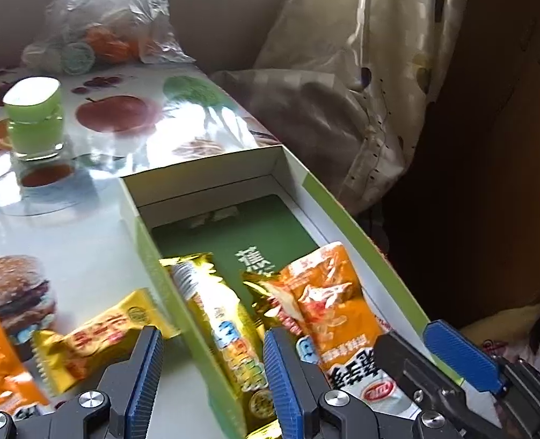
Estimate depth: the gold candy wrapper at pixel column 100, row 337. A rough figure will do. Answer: 15 centimetres.
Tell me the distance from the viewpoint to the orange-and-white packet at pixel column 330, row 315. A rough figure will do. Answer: 20 centimetres.
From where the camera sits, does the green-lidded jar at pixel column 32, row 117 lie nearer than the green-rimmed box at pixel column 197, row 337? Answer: No.
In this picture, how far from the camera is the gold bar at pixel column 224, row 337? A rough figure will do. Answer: 15 centimetres.
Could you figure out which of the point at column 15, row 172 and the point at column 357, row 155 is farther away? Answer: The point at column 357, row 155.
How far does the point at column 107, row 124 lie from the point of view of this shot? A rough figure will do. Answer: 30 centimetres.
